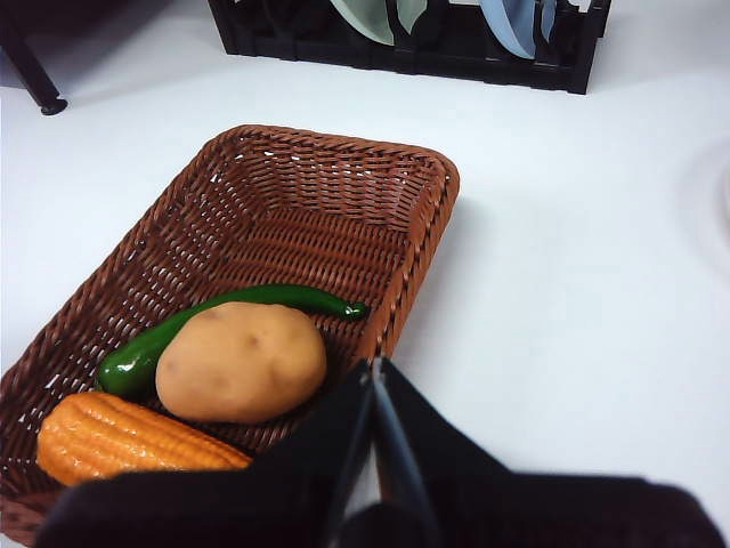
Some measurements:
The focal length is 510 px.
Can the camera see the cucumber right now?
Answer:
Yes.
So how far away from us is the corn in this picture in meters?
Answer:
0.251 m.
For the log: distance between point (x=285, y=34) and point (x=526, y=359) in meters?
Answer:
0.431 m.
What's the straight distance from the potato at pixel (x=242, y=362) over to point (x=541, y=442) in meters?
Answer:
0.170 m.
